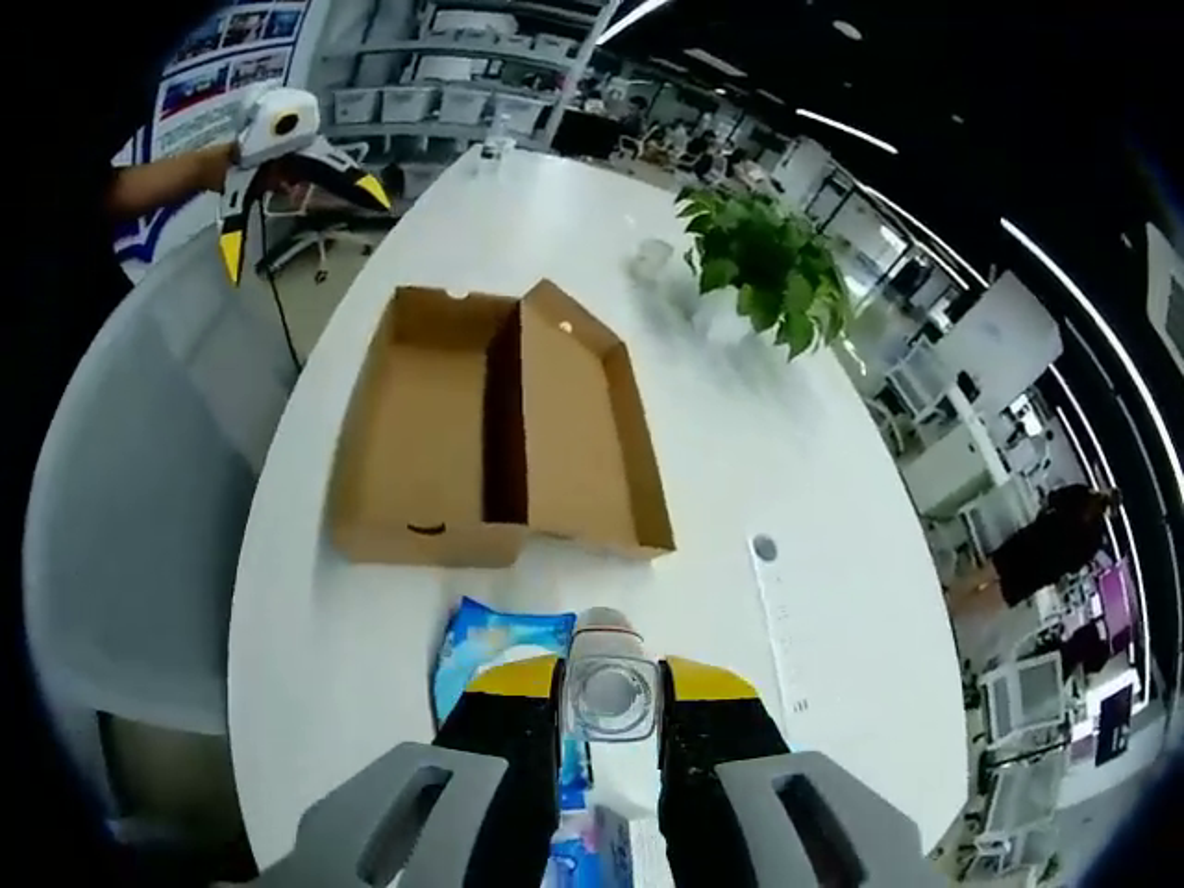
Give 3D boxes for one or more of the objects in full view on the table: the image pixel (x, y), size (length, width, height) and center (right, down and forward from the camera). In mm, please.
brown cardboard box: [476, 424], [320, 307, 90], [-84, -32, 391] mm

